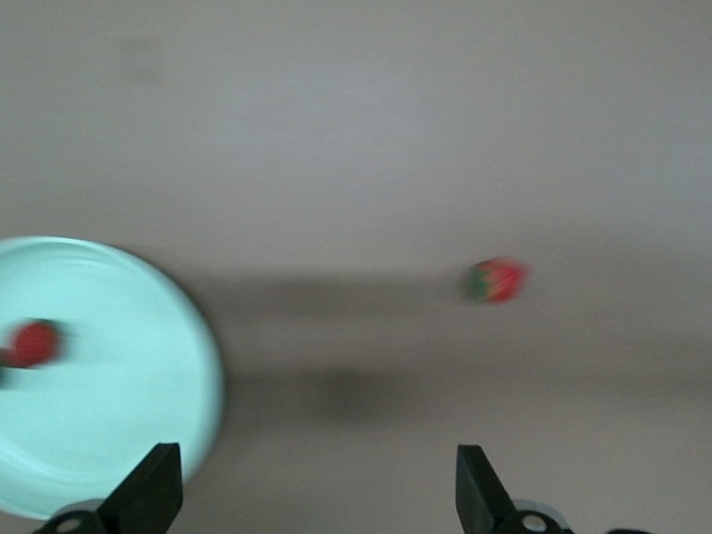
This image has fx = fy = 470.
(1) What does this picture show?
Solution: It shows a slightly blurred view of a grey surface with a light turquoise plate on the left, red strawberries on and away from it, and two black gripper fingers at the bottom edge.
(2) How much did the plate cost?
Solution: The photo doesn't show what the plate cost, so I can't tell.
(3) How distant is point [711, 391] from the plate @ [94, 405] in inches?
Solution: 18.3 inches.
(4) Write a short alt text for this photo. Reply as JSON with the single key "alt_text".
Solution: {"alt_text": "Blurry view past two black gripper fingers of a light turquoise plate and red strawberries on a grey surface"}
(5) What's the camera depth reading for the plate @ [94, 405] in inches?
Solution: 12.9 inches.
(6) How far away does point [1, 203] sit from the point where this was shot in inches?
Solution: 12.2 inches.
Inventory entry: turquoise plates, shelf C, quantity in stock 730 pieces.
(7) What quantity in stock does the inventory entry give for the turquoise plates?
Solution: The entry gives 730 pieces in stock.
